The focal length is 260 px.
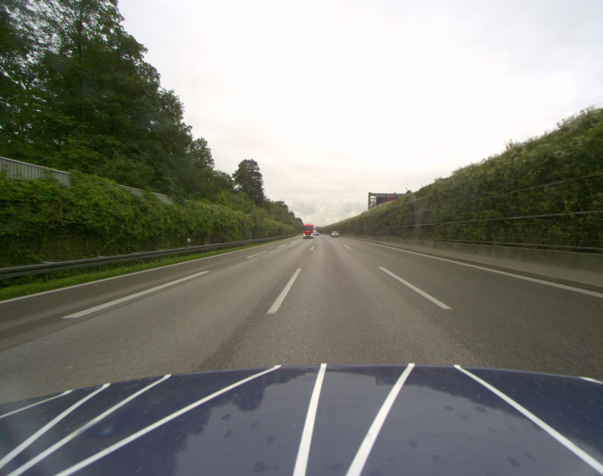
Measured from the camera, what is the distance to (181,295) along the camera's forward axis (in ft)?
25.3

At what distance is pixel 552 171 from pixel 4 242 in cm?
1797

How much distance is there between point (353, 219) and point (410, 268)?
46.0 m

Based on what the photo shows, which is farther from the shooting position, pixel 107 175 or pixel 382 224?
pixel 382 224

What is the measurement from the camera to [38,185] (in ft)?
36.1

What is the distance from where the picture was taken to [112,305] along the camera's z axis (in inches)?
275

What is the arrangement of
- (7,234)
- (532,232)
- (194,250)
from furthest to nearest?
(194,250), (7,234), (532,232)

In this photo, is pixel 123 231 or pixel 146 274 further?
pixel 123 231

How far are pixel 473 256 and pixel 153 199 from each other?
18.4 m

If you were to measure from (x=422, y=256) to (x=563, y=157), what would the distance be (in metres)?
9.05

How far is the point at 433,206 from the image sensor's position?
16476mm

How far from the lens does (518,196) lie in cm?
914

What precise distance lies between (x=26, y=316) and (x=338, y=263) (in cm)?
1077

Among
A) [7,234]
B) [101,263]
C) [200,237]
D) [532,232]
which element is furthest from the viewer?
[200,237]

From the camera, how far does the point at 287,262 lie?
577 inches

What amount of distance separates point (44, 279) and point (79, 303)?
3.51m

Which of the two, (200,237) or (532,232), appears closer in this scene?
(532,232)

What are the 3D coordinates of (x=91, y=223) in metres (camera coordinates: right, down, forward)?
(-9.18, -0.66, 12.40)

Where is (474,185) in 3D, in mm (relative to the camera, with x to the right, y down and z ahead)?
(8092, -2432, 11320)

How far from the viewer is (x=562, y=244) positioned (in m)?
7.38

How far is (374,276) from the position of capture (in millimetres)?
9224

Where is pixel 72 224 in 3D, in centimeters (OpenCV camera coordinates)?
(-926, -57, 1156)

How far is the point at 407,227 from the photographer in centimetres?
2185
